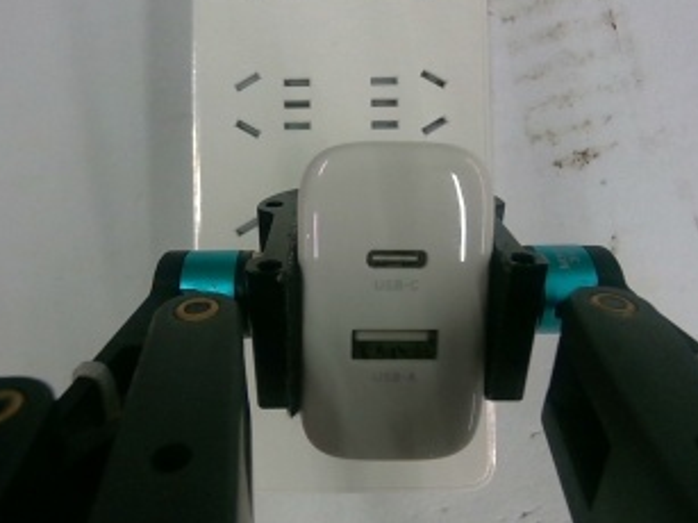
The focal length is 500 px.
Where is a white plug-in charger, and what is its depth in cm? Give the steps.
Position in the image: (394, 219)
Opposite edges: (395, 144), (395, 458)
Span in the image = 458 - 144 = 314 px
Real span ≈ 6.1 cm
Depth = focal length * real span / span in the image = 500 * 6.1 / 314 = 9.7 cm
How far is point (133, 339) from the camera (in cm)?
7.8
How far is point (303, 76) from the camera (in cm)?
14.4
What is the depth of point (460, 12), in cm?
14.3
